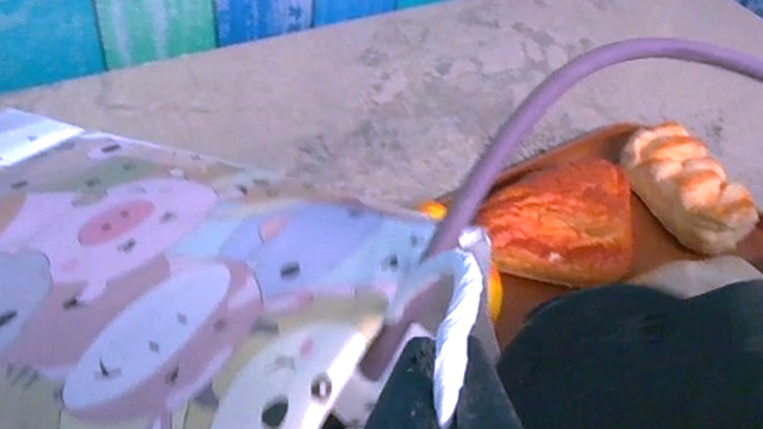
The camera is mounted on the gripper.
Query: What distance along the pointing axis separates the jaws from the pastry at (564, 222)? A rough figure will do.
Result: 307 millimeters
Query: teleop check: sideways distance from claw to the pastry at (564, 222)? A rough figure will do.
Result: Right by 82 millimeters
